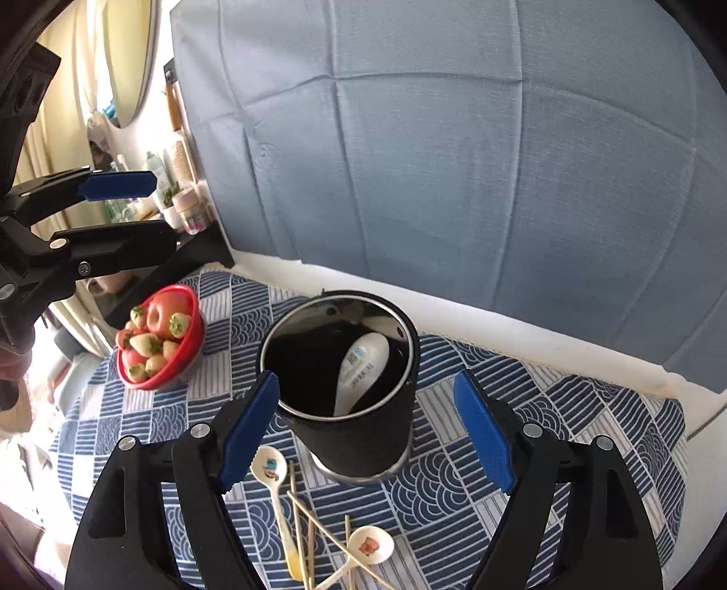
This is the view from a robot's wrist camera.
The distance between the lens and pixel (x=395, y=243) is 14.9 inches.
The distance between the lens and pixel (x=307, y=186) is 15.0 inches.
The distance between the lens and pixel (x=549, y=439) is 2.5 inches.
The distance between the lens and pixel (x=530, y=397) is 11.0 inches.
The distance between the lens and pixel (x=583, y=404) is 9.9 inches.
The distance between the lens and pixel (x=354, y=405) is 8.1 inches.
